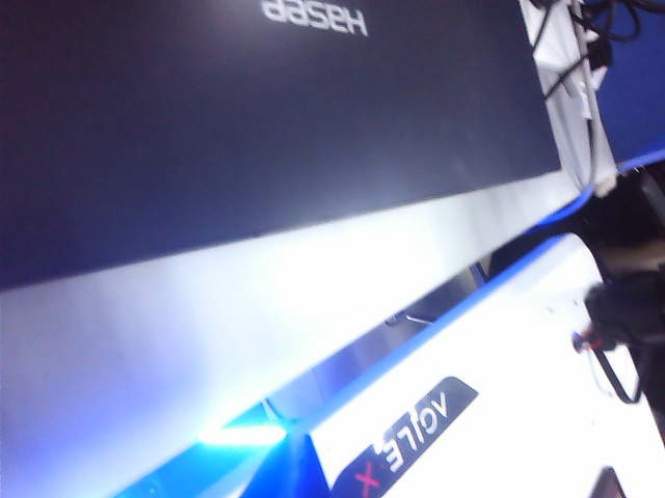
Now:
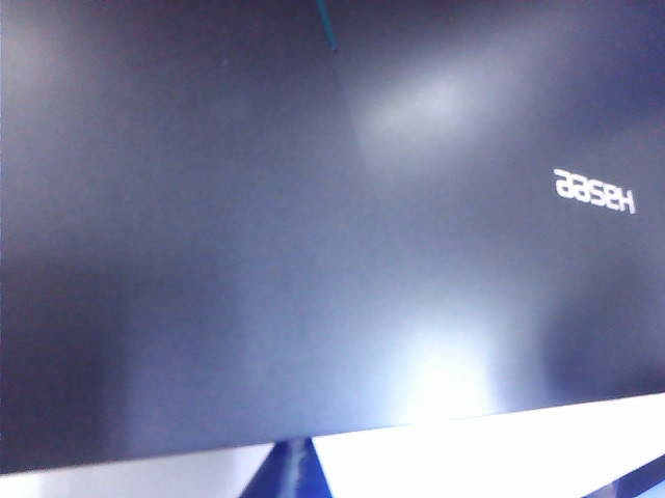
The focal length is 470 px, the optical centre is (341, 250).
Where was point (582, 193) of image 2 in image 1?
[298, 15]
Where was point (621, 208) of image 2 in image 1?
[351, 30]
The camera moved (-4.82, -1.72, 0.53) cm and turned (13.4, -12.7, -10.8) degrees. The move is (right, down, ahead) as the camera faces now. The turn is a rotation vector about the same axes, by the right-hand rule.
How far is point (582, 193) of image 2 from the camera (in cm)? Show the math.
Same point in image 1: (298, 15)
Lens distortion: small
Corrected for the turn = (298, 15) rotated by (-13.4, 12.7, 10.8) degrees = (434, 144)
Parallax in x = 434 - 582 = -148 px
Pixels from centre = 434 - 341 = 93 px
Depth = (focal length * move right - pixels from centre * move ahead) / parallax = (470 * (-4.82) - 93 * 0.53) / (-148) = (-2265.4 - 49.29) / (-148) = -2314.69 / (-148) = 15.6 cm
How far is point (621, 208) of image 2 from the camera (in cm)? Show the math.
Same point in image 1: (351, 30)
Lens distortion: small
Corrected for the turn = (351, 30) rotated by (-13.4, 12.7, 10.8) degrees = (482, 162)
Parallax in x = 482 - 621 = -139 px
Pixels from centre = 482 - 341 = 141 px
Depth = (focal length * move right - pixels from centre * move ahead) / parallax = (470 * (-4.82) - 141 * 0.53) / (-139) = (-2265.4 - 74.73) / (-139) = -2340.13 / (-139) = 16.8 cm
